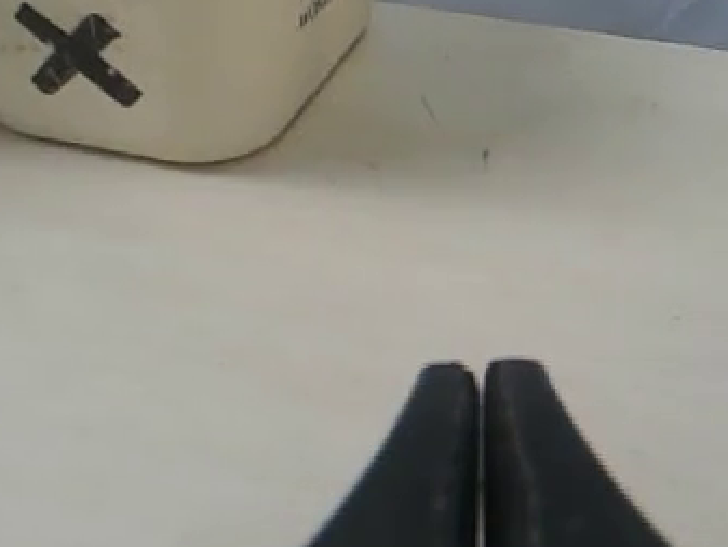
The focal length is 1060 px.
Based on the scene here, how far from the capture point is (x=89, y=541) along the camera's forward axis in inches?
13.55

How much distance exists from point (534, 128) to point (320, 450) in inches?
9.77

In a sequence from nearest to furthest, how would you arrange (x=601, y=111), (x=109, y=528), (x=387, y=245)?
(x=109, y=528)
(x=387, y=245)
(x=601, y=111)

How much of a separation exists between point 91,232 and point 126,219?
0.052ft

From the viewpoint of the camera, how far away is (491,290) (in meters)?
0.442

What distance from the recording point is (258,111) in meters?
0.513

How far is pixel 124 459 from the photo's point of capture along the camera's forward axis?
0.370 m

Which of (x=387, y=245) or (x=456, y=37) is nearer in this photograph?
(x=387, y=245)

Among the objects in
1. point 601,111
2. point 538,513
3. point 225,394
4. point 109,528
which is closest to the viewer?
point 538,513

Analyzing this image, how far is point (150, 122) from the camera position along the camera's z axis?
501 mm

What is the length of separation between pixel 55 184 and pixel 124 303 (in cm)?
9.5

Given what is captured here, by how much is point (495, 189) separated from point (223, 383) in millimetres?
174

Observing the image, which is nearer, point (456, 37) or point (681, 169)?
point (681, 169)

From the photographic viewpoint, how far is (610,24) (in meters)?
0.799

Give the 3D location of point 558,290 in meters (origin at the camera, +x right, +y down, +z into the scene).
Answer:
(0.081, 0.008, 0.443)

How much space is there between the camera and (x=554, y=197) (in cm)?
50.0

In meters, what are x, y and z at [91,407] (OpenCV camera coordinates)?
(-0.092, 0.045, 0.389)

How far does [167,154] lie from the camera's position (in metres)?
0.511

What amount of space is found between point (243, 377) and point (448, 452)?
1.018ft

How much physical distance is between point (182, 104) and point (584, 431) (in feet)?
0.779

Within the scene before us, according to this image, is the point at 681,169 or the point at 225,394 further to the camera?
the point at 681,169

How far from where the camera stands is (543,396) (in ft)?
0.346

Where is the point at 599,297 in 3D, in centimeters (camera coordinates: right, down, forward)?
(9.8, 1.0, 43.9)
